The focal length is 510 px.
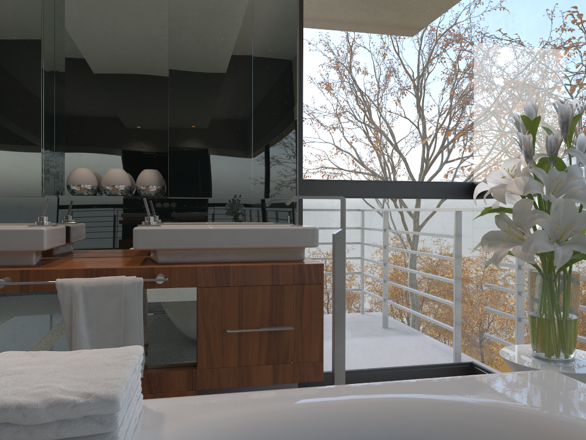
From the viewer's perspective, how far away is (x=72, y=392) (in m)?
0.80

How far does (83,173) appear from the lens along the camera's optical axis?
2342 mm

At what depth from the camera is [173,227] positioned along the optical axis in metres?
2.00

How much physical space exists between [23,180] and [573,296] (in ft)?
7.13

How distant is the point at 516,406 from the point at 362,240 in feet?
24.4

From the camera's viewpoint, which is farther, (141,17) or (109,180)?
(141,17)

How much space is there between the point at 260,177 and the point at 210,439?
1631 mm

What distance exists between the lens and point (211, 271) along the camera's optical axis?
197 cm

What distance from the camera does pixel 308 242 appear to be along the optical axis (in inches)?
83.4

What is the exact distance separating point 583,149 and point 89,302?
1681 mm

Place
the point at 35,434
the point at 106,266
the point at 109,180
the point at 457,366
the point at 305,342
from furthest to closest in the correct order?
the point at 457,366 → the point at 109,180 → the point at 305,342 → the point at 106,266 → the point at 35,434

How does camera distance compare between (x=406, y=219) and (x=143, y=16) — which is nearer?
(x=143, y=16)

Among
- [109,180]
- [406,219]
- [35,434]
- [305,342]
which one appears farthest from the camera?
[406,219]

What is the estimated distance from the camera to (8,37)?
2.22m

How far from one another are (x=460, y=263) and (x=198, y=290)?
6315mm

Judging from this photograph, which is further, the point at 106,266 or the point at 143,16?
the point at 143,16

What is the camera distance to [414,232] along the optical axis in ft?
25.8

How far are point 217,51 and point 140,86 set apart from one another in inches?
18.1

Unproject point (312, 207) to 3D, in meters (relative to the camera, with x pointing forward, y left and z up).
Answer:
(5.02, -0.19, 0.07)

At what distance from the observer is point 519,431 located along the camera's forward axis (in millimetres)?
1027

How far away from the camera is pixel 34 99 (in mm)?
2242

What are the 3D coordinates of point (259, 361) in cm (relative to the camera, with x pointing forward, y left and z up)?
(202, 13, -58)

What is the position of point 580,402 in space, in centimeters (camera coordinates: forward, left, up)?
(111, -63, -41)
